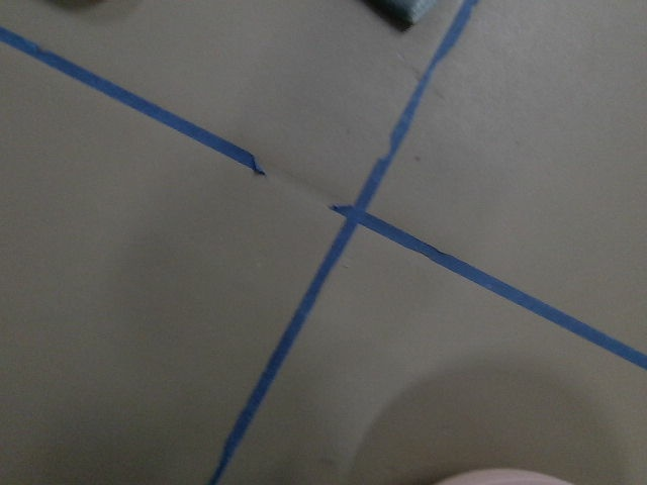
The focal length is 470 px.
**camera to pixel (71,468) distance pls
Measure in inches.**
13.4 inches

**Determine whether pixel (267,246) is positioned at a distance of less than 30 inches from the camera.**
Yes

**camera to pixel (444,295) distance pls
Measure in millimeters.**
344 millimeters

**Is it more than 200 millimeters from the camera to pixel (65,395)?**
Yes

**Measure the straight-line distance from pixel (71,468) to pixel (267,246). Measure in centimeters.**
21.6 centimeters

